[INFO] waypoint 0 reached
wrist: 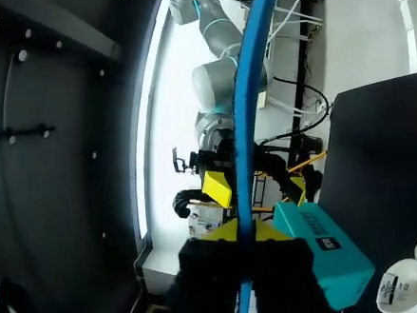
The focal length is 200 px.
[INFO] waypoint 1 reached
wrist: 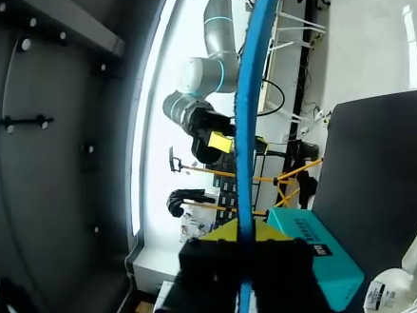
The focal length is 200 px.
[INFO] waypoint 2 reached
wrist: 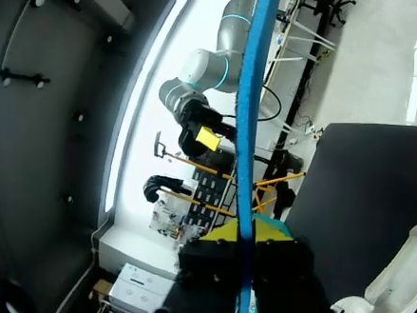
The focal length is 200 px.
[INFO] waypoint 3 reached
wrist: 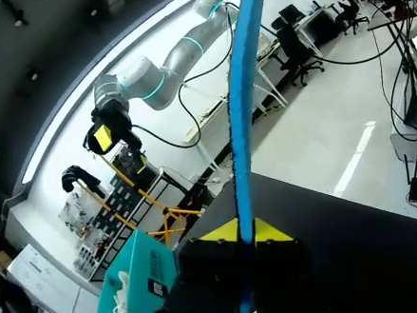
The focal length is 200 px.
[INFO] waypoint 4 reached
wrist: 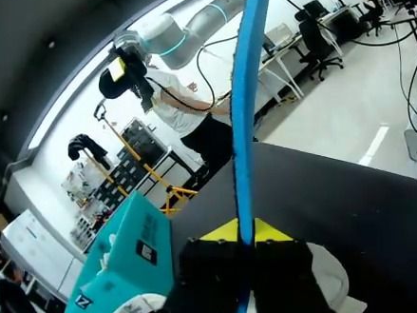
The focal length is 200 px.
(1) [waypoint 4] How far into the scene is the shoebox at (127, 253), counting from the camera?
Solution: 0.35 m
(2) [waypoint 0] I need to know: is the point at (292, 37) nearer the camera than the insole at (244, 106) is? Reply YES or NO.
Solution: NO
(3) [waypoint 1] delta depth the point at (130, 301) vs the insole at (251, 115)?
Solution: 2.65 m
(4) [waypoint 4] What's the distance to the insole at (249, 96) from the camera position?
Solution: 0.07 m
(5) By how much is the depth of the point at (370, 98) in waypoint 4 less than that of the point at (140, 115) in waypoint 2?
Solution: 1.74 m
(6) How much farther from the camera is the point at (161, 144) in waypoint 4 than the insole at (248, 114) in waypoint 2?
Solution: 2.62 m
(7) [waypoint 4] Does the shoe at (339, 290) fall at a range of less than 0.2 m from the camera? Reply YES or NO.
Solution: YES
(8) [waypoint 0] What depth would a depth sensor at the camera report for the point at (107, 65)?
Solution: 2.61 m
